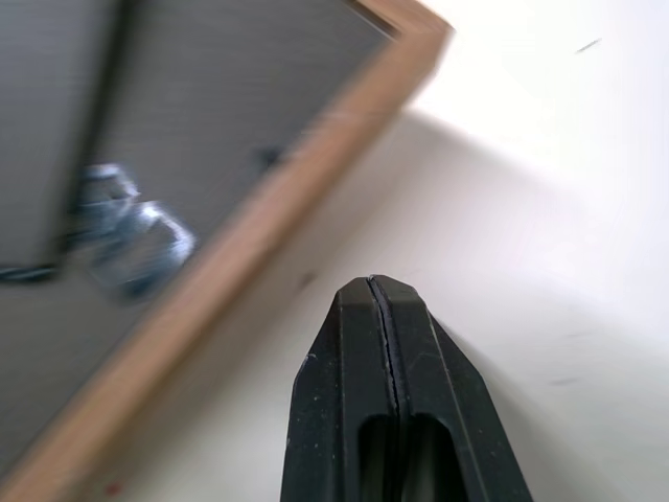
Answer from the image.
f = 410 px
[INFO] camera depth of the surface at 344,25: 10.3 cm
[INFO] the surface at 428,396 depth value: 6.0 cm
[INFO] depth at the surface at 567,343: 10.0 cm
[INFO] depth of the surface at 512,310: 10.5 cm
